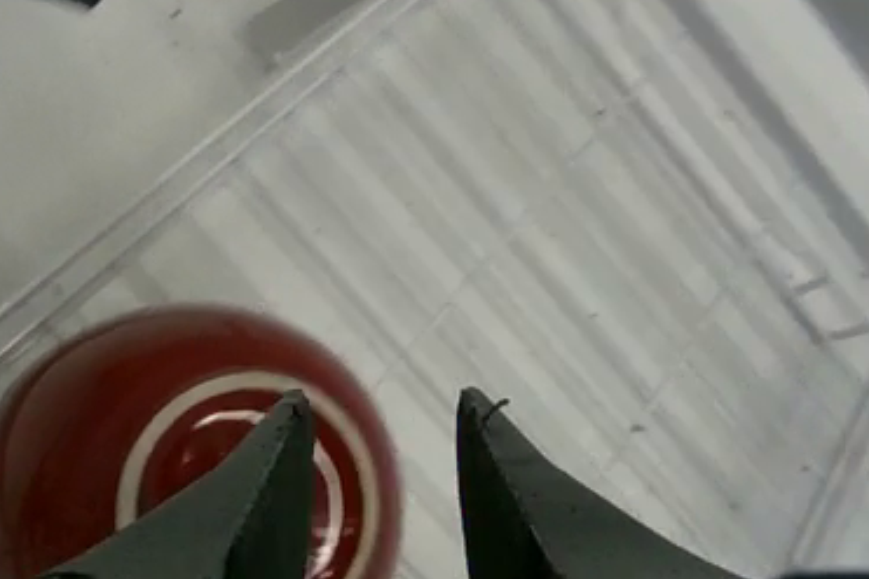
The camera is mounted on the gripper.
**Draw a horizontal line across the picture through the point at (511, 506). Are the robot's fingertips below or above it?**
Above

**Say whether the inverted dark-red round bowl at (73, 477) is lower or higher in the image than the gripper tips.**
Lower

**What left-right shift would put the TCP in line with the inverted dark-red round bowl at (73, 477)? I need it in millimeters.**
Left: 67 millimeters

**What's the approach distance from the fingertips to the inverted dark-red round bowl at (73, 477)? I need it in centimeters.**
Approximately 1.0 centimeters

